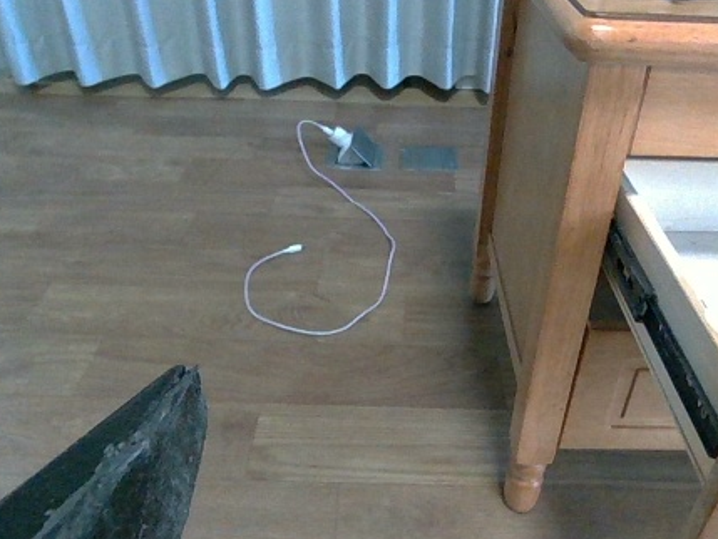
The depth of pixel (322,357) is 36.3 inches.
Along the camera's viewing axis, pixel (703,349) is 13.7 inches out.
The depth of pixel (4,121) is 64.6 inches.
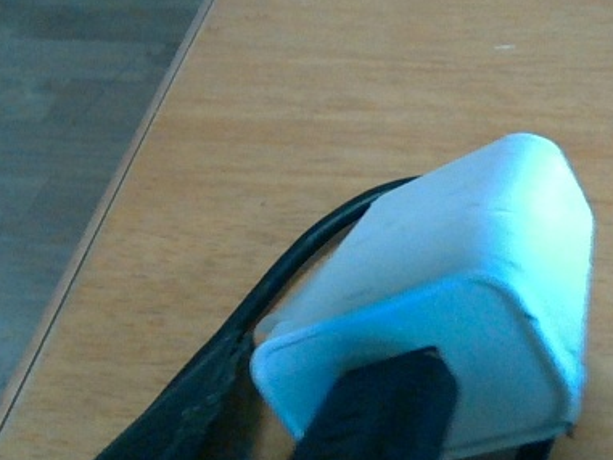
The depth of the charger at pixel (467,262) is 3.0 inches.
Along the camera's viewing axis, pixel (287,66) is 7.3 inches out.
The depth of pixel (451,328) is 3.0 inches.
